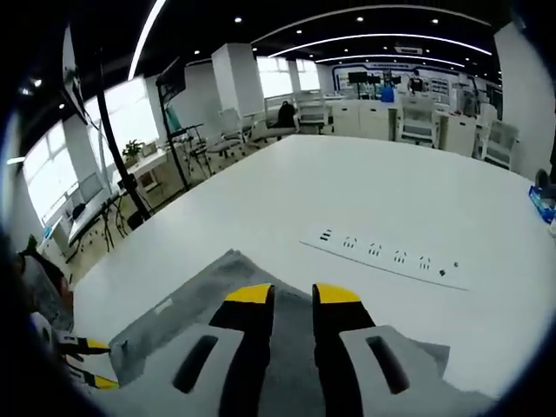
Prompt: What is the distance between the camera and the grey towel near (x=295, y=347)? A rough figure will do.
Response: The depth is 0.16m.

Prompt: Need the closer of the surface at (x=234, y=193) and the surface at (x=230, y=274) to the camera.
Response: It looks like the surface at (x=230, y=274) is nearer.

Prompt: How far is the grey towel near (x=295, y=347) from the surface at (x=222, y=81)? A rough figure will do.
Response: It's about 4.55m.

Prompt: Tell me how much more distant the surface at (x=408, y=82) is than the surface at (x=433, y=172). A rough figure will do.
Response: Roughly 3.17m.

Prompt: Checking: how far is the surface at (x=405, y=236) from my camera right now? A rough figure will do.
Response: I'd say 0.26m.

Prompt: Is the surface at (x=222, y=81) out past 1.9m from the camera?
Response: yes

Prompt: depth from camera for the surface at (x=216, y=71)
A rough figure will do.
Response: Its depth is about 3.25m.

